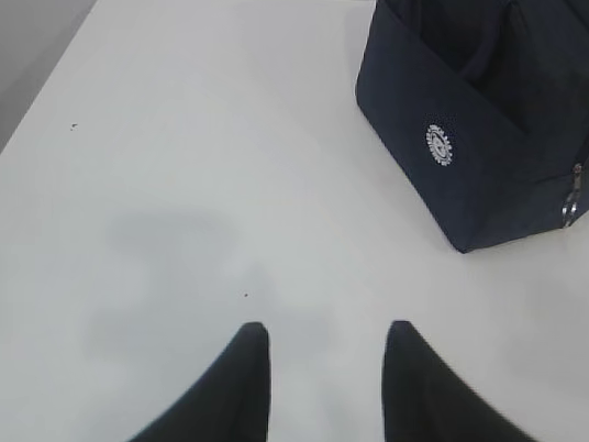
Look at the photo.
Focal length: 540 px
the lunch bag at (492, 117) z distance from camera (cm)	30.8
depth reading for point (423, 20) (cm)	36.0
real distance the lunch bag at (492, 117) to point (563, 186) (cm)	6.6
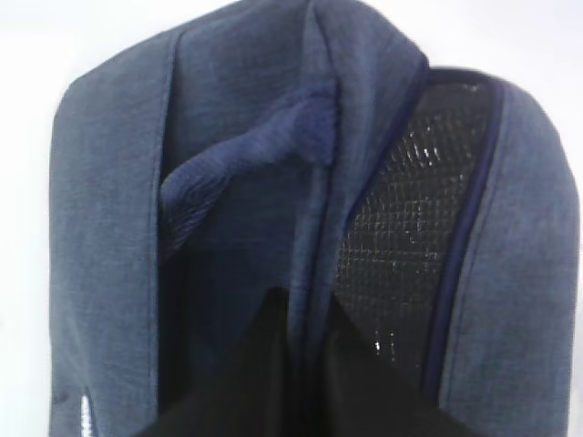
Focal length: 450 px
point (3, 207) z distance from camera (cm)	18.0
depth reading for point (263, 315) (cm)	10.1
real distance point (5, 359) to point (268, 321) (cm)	14.4
